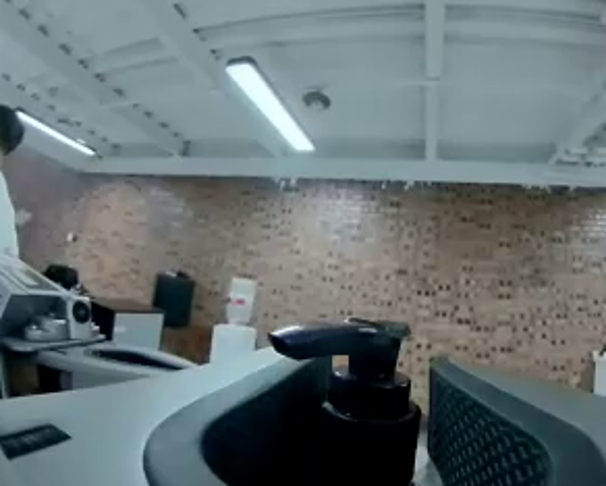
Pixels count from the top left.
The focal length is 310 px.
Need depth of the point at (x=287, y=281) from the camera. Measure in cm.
434.9 centimeters
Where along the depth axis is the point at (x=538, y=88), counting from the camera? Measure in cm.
223.5 centimeters
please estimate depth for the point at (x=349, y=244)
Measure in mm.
4136 millimeters
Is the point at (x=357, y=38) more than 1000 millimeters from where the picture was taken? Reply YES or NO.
YES
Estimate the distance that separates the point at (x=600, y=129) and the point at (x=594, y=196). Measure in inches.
36.6 inches
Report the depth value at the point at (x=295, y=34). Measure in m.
2.446 meters
